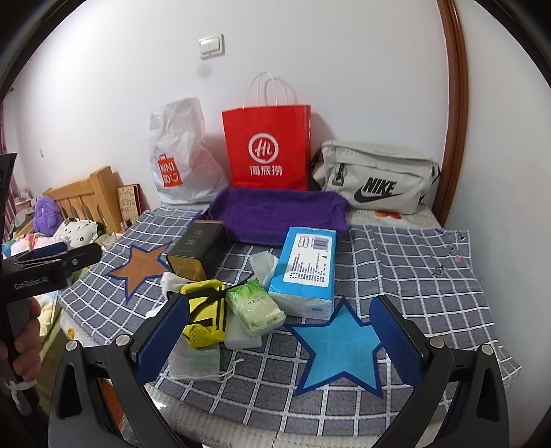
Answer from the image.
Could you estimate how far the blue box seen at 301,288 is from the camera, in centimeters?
28.0 cm

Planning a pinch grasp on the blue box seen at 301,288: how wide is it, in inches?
3.4 in

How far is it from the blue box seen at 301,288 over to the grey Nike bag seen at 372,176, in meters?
0.381 m

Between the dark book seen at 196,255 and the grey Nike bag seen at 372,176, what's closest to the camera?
the dark book

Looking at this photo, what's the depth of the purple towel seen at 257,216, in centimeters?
54.0 cm

